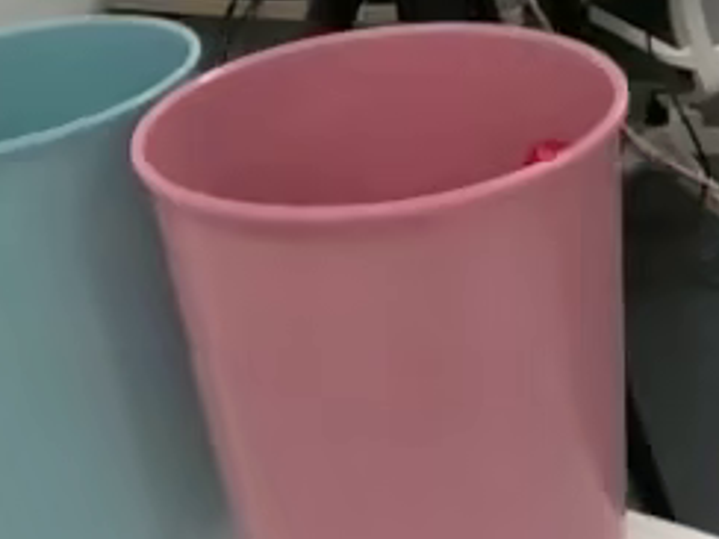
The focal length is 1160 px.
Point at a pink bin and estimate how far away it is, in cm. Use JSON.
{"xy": [414, 399], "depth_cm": 33.8}
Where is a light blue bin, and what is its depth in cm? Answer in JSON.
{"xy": [27, 310], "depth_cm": 42.7}
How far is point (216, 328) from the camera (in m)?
0.36
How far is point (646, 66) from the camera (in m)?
2.25
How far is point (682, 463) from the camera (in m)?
1.75
